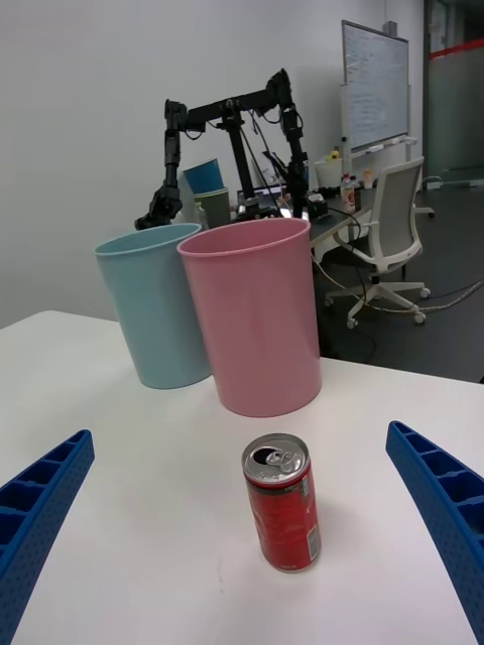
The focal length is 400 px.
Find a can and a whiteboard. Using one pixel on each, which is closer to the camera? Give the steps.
Can: at (279, 478), depth: about 28.1 cm
Whiteboard: at (375, 73), depth: about 344.2 cm
Depths: 28.1 < 344.2
Closer: can
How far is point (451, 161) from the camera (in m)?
6.004
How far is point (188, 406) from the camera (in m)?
0.563
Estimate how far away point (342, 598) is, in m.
0.294
